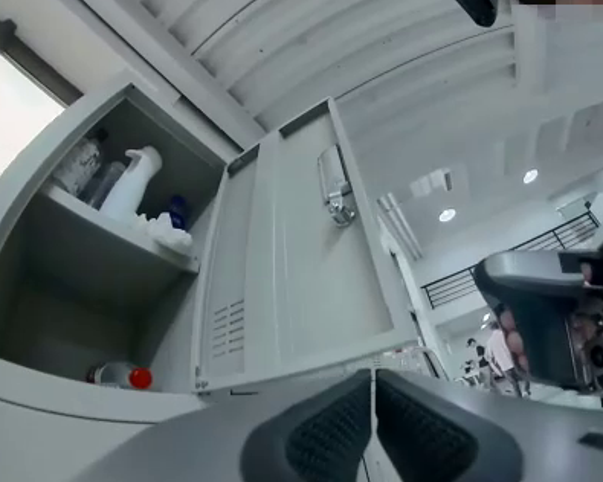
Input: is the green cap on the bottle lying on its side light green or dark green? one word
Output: Red
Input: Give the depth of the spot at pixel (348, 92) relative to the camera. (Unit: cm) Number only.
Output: 133.0
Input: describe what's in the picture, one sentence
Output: An open grey metal locker with a white bottle and other items on its shelf and a red-capped bottle lying at the bottom, seen past black gripper fingers, with a hand holding a device at the right and people in the background.
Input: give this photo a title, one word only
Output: Locker
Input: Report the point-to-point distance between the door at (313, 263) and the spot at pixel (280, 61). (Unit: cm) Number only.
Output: 144.7
